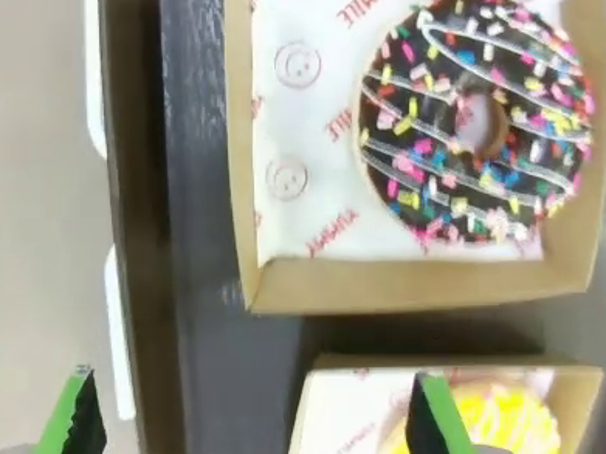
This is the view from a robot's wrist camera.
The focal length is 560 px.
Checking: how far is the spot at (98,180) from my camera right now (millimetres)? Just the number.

420

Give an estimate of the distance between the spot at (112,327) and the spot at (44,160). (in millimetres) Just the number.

151

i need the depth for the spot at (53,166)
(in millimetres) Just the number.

411

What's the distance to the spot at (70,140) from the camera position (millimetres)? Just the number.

407

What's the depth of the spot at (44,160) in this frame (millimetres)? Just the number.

409

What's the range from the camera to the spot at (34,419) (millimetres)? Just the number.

476

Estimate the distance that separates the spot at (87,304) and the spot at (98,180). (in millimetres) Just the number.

109

